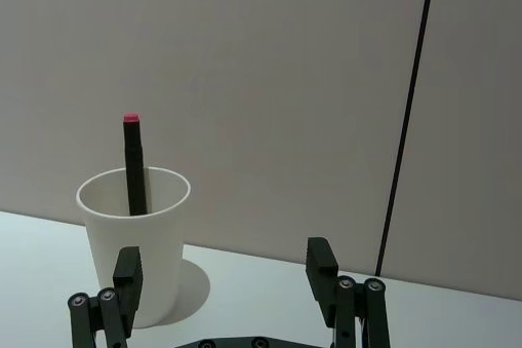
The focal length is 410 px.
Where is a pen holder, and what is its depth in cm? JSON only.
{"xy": [102, 197], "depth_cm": 34.4}
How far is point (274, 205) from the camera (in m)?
0.404
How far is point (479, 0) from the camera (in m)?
0.293
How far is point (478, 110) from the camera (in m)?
0.321
